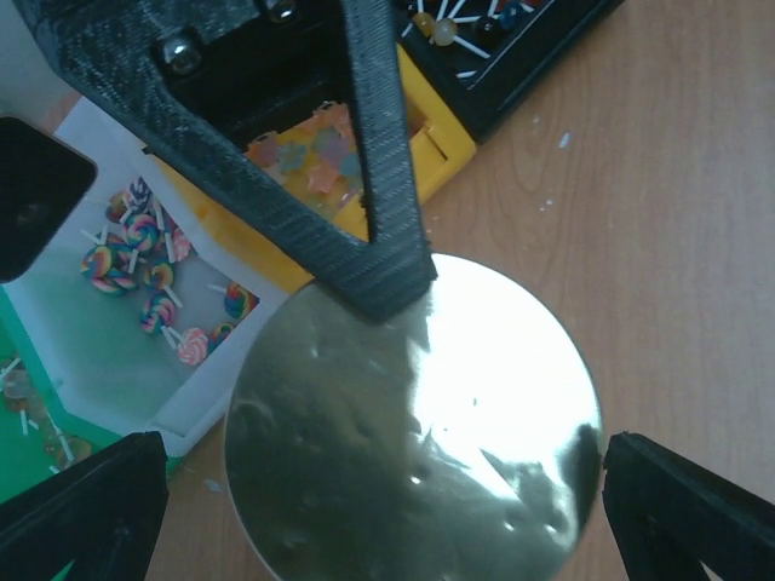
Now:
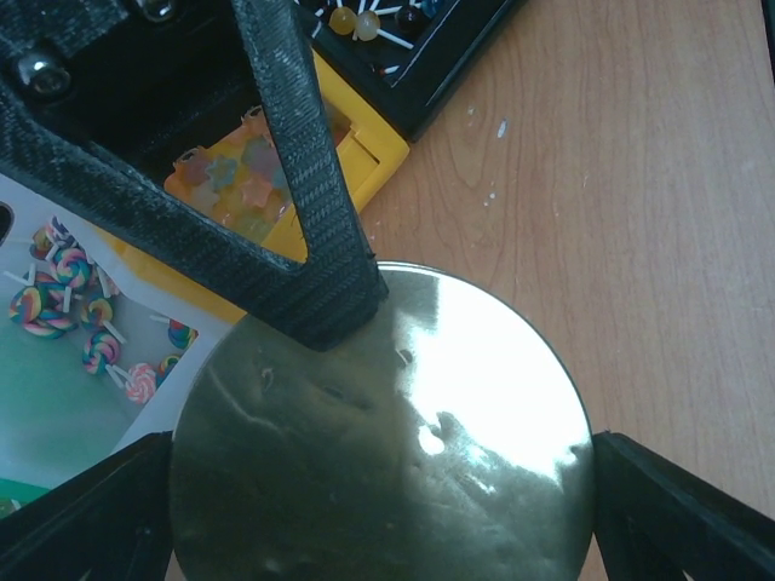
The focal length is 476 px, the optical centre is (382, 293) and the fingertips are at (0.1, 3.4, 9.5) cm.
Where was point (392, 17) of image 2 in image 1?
[470, 26]
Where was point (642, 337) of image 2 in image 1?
[684, 350]
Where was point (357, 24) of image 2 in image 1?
[435, 30]
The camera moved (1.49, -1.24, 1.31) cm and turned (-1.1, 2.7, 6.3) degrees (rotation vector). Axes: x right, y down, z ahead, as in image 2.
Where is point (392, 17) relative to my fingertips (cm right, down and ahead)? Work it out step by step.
In image 1: (470, 26)
Lens distortion: small
Corrected for the turn = (470, 26) rotated by (1.1, -2.7, -6.3) degrees = (418, 9)
Parallax in x = 418 − 392 = 26 px
Pixels from centre = 418 − 382 = 36 px
Depth = (focal length × move right − pixels from centre × move ahead) ÷ parallax = (476 × 1.49 − 36 × 1.31) ÷ 26 = (709.24 − 47.16) ÷ 26 = 662.08 ÷ 26 = 25.5 cm
Right of the camera = (x − centre x) × depth ÷ focal length = (392 − 382) × 25.5 ÷ 476 = 0.5 cm
Down from the camera = (y − centre y) × depth ÷ focal length = (17 − 293) × 25.5 ÷ 476 = -14.8 cm
Offset = (right, down, depth) − fingertips = (0.5, -14.8, 25.5) − (0.1, 3.4, 9.5) = (0.4, -18.2, 16.0) cm
If I closed now, would that point be between the fingertips? no
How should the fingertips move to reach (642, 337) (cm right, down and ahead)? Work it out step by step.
In image 1: (684, 350)
Lens distortion: small
Corrected for the turn = (684, 350) rotated by (1.1, -2.7, -6.3) degrees = (657, 308)
Parallax in y = 308 − 337 = -29 px
Pixels from centre = 308 − 293 = 15 px
Depth = (focal length × move down − pixels from centre × move ahead) ÷ parallax = (476 × (-1.24) − 15 × 1.31) ÷ (-29) = (-590.24 − 19.65) ÷ (-29) = -609.89 ÷ (-29) = 21.0 cm
Right of the camera = (x − centre x) × depth ÷ focal length = (642 − 382) × 21.0 ÷ 476 = 11.5 cm
Down from the camera = (y − centre y) × depth ÷ focal length = (337 − 293) × 21.0 ÷ 476 = 1.9 cm
Offset = (right, down, depth) − fingertips = (11.5, 1.9, 21.0) − (0.1, 3.4, 9.5) = (11.4, -1.5, 11.5) cm
If I closed now, would that point be between the fingertips? no
